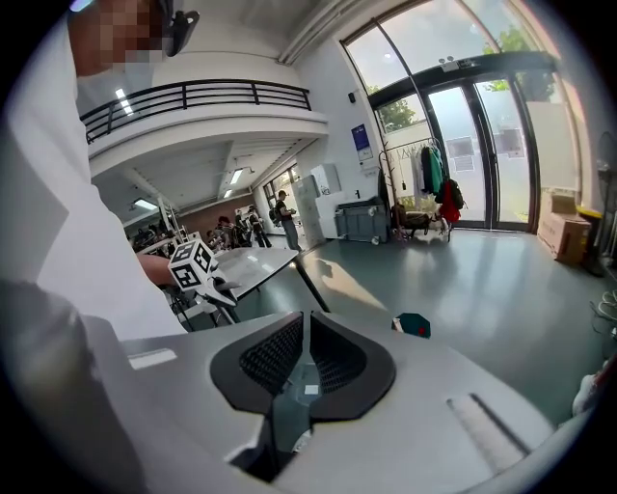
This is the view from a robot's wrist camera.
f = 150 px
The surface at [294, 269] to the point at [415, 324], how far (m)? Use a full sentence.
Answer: Measured in 3D, the distance from the surface at [294, 269] to the point at [415, 324] is 1.90 m.
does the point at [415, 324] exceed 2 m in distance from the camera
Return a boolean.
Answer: False
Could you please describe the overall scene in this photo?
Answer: This is a fisheye view of a bright, high-ceilinged indoor space with a smooth greenish floor, tall glass doors and a balcony with a black railing. A person in white is close to the camera on the left, and more people can be seen farther back. Black gripper fingers are at the bottom of the view, and clothes hang on a rack near the doors.
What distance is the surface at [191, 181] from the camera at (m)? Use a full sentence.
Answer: From the viewpoint of this photo, the surface at [191, 181] is 3.00 m away.
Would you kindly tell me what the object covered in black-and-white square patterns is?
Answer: It is a cube with black-and-white printed markers on its faces.
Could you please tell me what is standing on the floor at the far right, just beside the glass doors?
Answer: A cardboard box
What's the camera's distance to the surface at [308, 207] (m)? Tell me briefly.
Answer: The depth at the surface at [308, 207] is 3.47 m.
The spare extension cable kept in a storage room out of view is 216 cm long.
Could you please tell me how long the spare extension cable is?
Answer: 216 cm
